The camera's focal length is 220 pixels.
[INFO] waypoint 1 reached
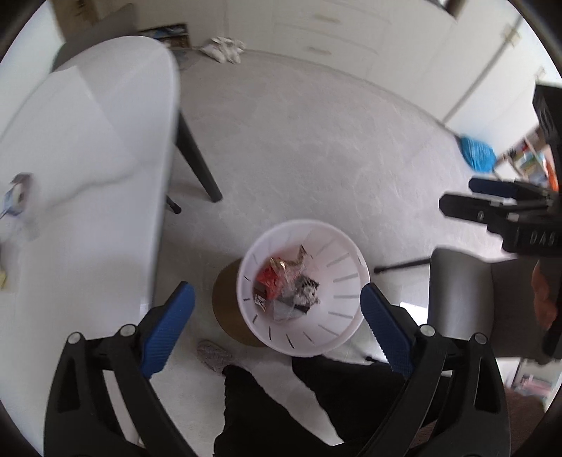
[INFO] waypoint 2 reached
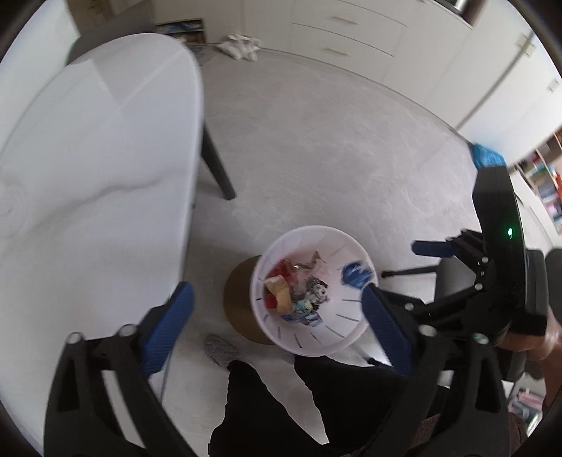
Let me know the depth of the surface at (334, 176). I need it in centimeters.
106.1cm
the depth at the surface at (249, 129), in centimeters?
112.0cm
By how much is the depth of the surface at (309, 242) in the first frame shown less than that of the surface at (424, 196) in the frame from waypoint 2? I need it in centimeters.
59.7cm
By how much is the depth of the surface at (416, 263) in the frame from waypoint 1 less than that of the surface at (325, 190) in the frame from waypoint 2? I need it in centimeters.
38.2cm
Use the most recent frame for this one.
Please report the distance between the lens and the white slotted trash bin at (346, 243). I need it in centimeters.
43.6cm
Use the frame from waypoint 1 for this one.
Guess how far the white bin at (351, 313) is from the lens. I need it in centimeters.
40.0cm
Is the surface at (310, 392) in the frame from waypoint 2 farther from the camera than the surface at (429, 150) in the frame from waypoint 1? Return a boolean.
false
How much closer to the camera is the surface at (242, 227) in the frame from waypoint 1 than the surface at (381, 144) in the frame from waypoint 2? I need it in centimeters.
20.1cm
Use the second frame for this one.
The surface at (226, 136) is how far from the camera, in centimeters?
110.0cm
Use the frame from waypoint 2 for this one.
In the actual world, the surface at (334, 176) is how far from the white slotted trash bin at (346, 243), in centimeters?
70.6cm
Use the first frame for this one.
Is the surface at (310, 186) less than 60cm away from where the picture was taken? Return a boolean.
false
